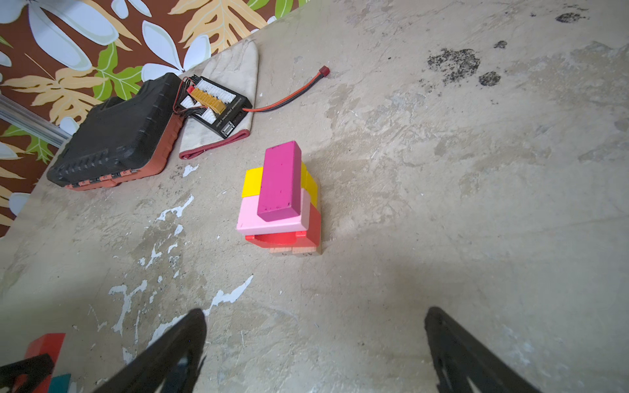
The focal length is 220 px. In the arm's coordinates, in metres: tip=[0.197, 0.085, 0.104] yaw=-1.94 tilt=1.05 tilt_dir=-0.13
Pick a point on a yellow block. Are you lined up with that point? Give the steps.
Yellow block: pixel (252, 186)
Going straight down, the gripper lands at: (360, 327)
Error right in the picture ≈ -0.074 m
Error up in the picture ≈ 0.105 m
Picture right, in the arm's axes = (cos(yaw), sin(yaw)) = (cos(-1.94), sin(-1.94)) = (-0.361, -0.933)
Picture up, in the arm's axes = (-sin(yaw), cos(yaw)) = (0.933, -0.361)
Move = error right · picture right + error up · picture up = -0.074 · (-0.361, -0.933) + 0.105 · (0.933, -0.361) = (0.125, 0.031) m
Goal = tip + move = (0.197, 0.085) + (0.125, 0.031) = (0.322, 0.116) m
Distance to move = √(0.125² + 0.031²) = 0.129 m
Lined up (within 0.02 m)? 0.129 ≥ 0.02, so no
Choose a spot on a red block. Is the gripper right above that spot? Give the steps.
Red block: pixel (304, 238)
Going straight down, the gripper lands at: (360, 327)
Error right in the picture ≈ -0.029 m
Error up in the picture ≈ 0.059 m
Picture right, in the arm's axes = (cos(yaw), sin(yaw)) = (cos(-1.94), sin(-1.94)) = (-0.361, -0.933)
Picture up, in the arm's axes = (-sin(yaw), cos(yaw)) = (0.933, -0.361)
Move = error right · picture right + error up · picture up = -0.029 · (-0.361, -0.933) + 0.059 · (0.933, -0.361) = (0.066, 0.006) m
Goal = tip + move = (0.197, 0.085) + (0.066, 0.006) = (0.263, 0.091) m
Distance to move = √(0.066² + 0.006²) = 0.066 m
Lined up (within 0.02 m)? 0.066 ≥ 0.02, so no
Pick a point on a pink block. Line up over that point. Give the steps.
Pink block: pixel (278, 203)
Going straight down, the gripper lands at: (360, 327)
Error right in the picture ≈ -0.034 m
Error up in the picture ≈ 0.072 m
Picture right, in the arm's axes = (cos(yaw), sin(yaw)) = (cos(-1.94), sin(-1.94)) = (-0.361, -0.933)
Picture up, in the arm's axes = (-sin(yaw), cos(yaw)) = (0.933, -0.361)
Move = error right · picture right + error up · picture up = -0.034 · (-0.361, -0.933) + 0.072 · (0.933, -0.361) = (0.079, 0.006) m
Goal = tip + move = (0.197, 0.085) + (0.079, 0.006) = (0.276, 0.091) m
Distance to move = √(0.079² + 0.006²) = 0.079 m
Lined up before the move (within 0.02 m)? 0.079 ≥ 0.02, so no
